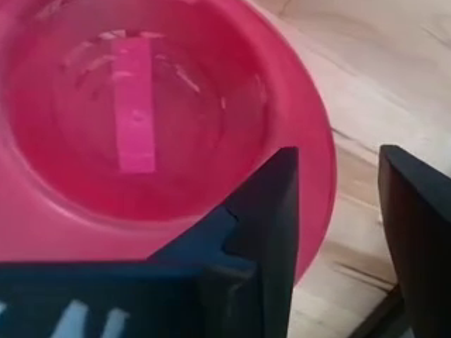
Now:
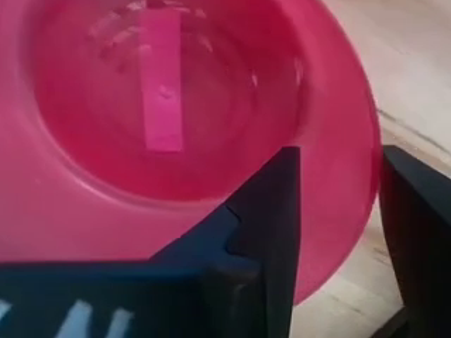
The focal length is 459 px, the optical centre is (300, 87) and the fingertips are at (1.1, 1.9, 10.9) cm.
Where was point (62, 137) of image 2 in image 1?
[37, 163]
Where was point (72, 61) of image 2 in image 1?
[46, 89]
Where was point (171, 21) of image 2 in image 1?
[142, 49]
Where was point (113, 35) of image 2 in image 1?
[86, 64]
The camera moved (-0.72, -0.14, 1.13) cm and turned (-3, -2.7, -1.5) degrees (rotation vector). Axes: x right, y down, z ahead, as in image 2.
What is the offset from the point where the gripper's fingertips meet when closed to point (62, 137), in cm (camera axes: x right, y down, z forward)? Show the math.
In image 1: (37, 163)
Lens distortion: small
With the camera's turn undone = (37, 163) rotated by (3, 2.7, 1.5) degrees = (65, 131)
Parallax in y = 131 - 137 = -6 px, too small to triangulate
Depth by eye ≈ 14.7 cm
Right of the camera = (x - centre x) * depth / focal length = (62 - 300) * 14.7 / 459 = -7.6 cm
Down from the camera = (y - centre y) * depth / focal length = (137 - 87) * 14.7 / 459 = 1.6 cm
Offset = (right, down, depth) - fingertips = (-7.6, 1.6, 14.7) - (1.1, 1.9, 10.9) = (-8.7, -0.3, 3.8) cm
Is that point where the fingertips would close? no
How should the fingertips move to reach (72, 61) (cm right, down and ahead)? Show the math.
In image 1: (46, 89)
Lens distortion: small
With the camera's turn undone = (46, 89) rotated by (3, 2.7, 1.5) degrees = (74, 59)
Parallax in x = 74 - 72 = 2 px, too small to triangulate
Depth by eye ≈ 13.6 cm
Right of the camera = (x - centre x) * depth / focal length = (72 - 300) * 13.6 / 459 = -6.8 cm
Down from the camera = (y - centre y) * depth / focal length = (61 - 87) * 13.6 / 459 = -0.8 cm
Offset = (right, down, depth) - fingertips = (-6.8, -0.8, 13.6) - (1.1, 1.9, 10.9) = (-7.9, -2.7, 2.7) cm
Is that point where the fingertips would close? no
